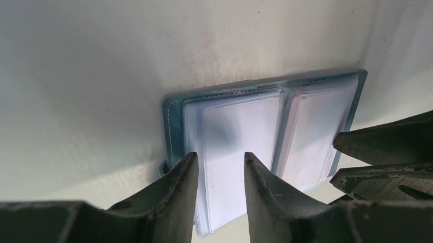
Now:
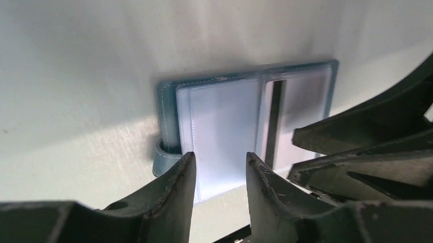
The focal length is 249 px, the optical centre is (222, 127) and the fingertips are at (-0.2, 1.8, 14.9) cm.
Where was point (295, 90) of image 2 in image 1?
[317, 106]
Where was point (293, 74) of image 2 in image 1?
[318, 87]
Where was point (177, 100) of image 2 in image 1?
[183, 116]
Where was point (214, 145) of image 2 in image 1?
[226, 170]
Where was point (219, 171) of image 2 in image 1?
[232, 199]
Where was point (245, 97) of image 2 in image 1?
[264, 114]
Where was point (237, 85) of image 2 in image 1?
[256, 100]
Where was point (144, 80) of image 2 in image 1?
[145, 96]
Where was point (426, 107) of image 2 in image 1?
out of view
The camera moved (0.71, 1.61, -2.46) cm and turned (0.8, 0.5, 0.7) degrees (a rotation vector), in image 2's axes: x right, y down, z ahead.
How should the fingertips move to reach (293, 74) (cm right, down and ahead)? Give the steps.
In image 1: (318, 87)
Lens distortion: small
Without the rotation = (318, 87) rotated by (-0.8, -0.5, -0.7) degrees = (315, 90)
Disparity in x = 315 - 293 = 22 px
Pixels from centre = 315 - 222 = 93 px
Depth = (focal length * move right - pixels from centre * move ahead) / disparity = (249 * 0.71 - 93 * (-2.46)) / 22 = (176.79 - (-228.78)) / 22 = 405.57 / 22 = 18.4 cm
Right of the camera = (x - centre x) * depth / focal length = (293 - 222) * 18.4 / 249 = 5.2 cm
Down from the camera = (y - centre y) * depth / focal length = (74 - 127) * 18.4 / 249 = -3.9 cm
From the fingertips = (right, down, depth) - fingertips = (5.2, -3.9, 18.4) - (-0.2, 1.8, 14.9) = (5.4, -5.7, 3.5) cm
Between the fingers? no
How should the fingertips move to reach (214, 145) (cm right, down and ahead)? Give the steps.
In image 1: (226, 170)
Lens distortion: small
Without the rotation = (226, 170) rotated by (-0.8, -0.5, -0.7) degrees = (224, 174)
Disparity in y = 174 - 145 = 29 px
Pixels from centre = 174 - 127 = 47 px
Depth = (focal length * move down - pixels from centre * move ahead) / disparity = (249 * 1.61 - 47 * (-2.46)) / 29 = (400.89 - (-115.62)) / 29 = 516.51 / 29 = 17.8 cm
Right of the camera = (x - centre x) * depth / focal length = (214 - 222) * 17.8 / 249 = -0.6 cm
Down from the camera = (y - centre y) * depth / focal length = (145 - 127) * 17.8 / 249 = 1.3 cm
From the fingertips = (right, down, depth) - fingertips = (-0.6, 1.3, 17.8) - (-0.2, 1.8, 14.9) = (-0.4, -0.5, 2.9) cm
Between the fingers? no
